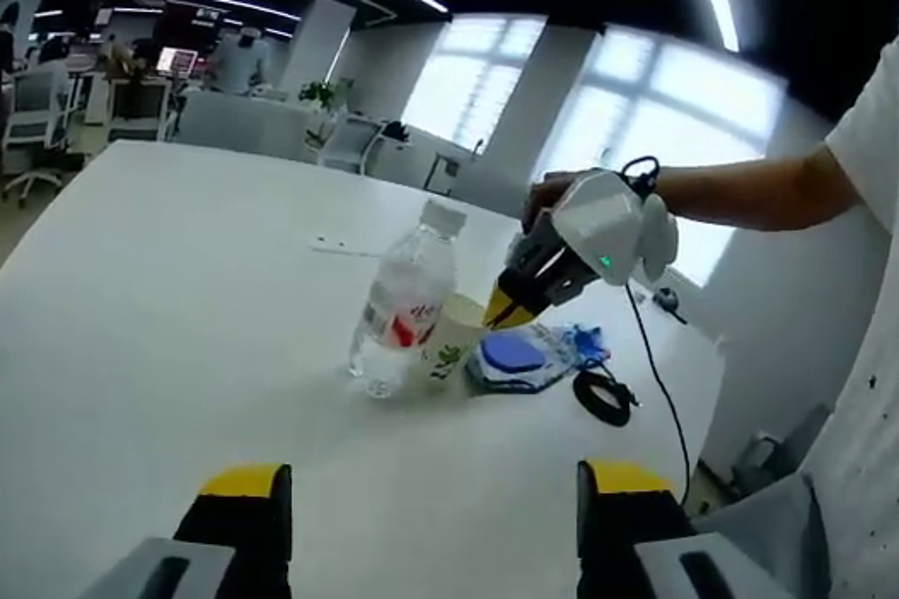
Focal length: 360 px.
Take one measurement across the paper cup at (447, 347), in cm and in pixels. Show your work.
Real span ≈ 9.4 cm
Opposite edges: (426, 383), (475, 302)
Apparent span = √((475 - 426)² + (383 - 302)²) = 95 px
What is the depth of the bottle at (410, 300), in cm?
28.0
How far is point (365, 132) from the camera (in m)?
2.396
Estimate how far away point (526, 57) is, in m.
2.920
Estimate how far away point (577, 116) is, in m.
2.589
